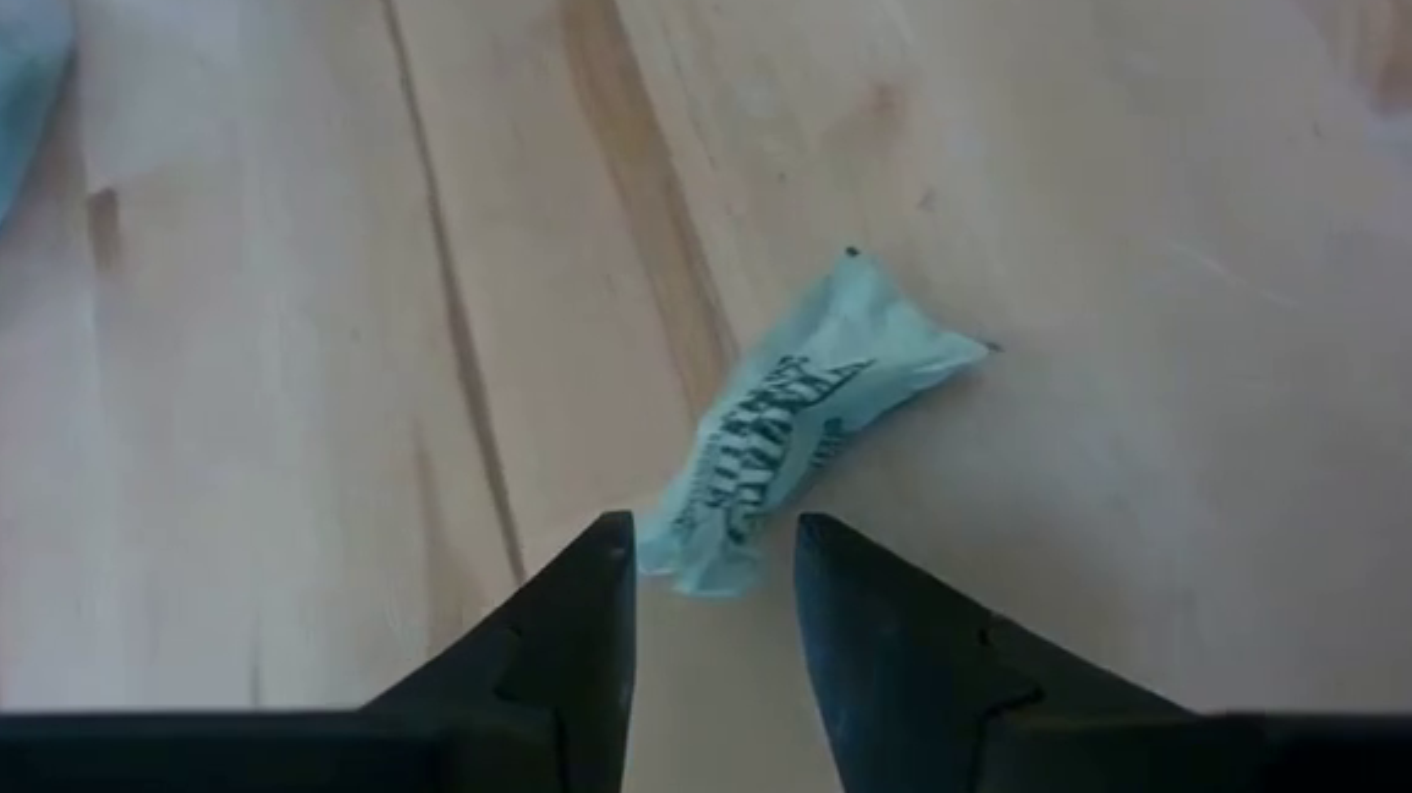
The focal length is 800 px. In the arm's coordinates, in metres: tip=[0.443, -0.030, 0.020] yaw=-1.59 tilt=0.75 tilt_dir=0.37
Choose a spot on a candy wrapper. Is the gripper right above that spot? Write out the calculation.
Candy wrapper: pixel (798, 427)
Where the gripper would land: (719, 547)
Gap right in the picture ≈ 0.013 m
Gap up in the picture ≈ 0.015 m
Picture right, in the arm's axes = (cos(yaw), sin(yaw)) = (cos(-1.59), sin(-1.59)) = (-0.019, -1.000)
Picture up, in the arm's axes = (-sin(yaw), cos(yaw)) = (1.000, -0.019)
Move = gap right · picture right + gap up · picture up = 0.013 · (-0.019, -1.000) + 0.015 · (1.000, -0.019) = (0.015, -0.013) m
Target = tip + move = (0.443, -0.030) + (0.015, -0.013) = (0.458, -0.043) m
Length of the move = √(0.015² + (-0.013)²) = 0.01985 m
Lined up (within 0.02 m)? 0.01985 < 0.02, so yes
